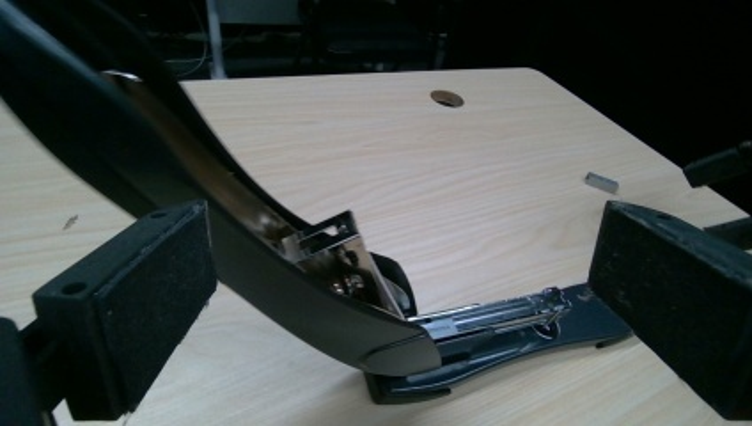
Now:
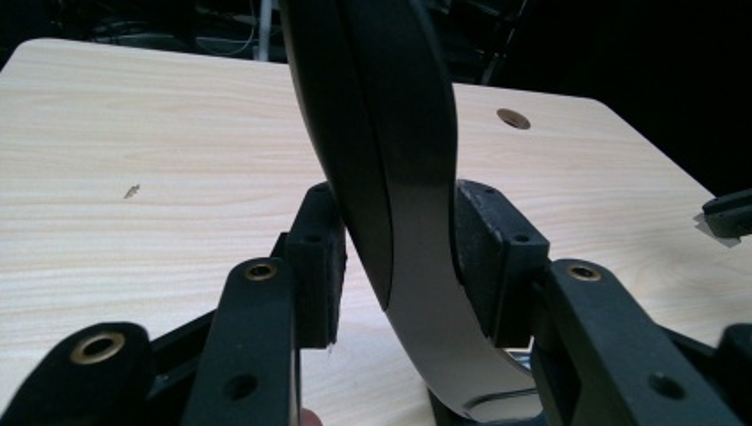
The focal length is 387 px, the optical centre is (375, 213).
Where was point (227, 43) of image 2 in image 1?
[182, 63]
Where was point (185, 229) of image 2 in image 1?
hidden
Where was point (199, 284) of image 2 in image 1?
hidden
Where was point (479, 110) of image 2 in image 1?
[412, 96]
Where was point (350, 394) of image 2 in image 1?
[286, 373]
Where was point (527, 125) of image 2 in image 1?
[461, 102]
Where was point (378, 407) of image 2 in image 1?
[313, 380]
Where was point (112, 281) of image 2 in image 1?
hidden
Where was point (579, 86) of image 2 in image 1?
[530, 55]
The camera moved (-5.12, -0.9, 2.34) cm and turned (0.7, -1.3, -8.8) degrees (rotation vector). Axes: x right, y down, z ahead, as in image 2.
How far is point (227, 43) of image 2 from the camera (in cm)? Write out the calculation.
Same point in image 1: (182, 63)
Lens distortion: small
Corrected for the turn = (182, 63) rotated by (-0.7, 1.3, 8.8) degrees = (218, 43)
Parallax in x = 218 - 227 = -9 px, too small to triangulate
Estimated depth ~ 173.2 cm
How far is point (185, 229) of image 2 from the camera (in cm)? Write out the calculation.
Same point in image 1: hidden, so can't triangulate
Estimated depth ~ 26.7 cm
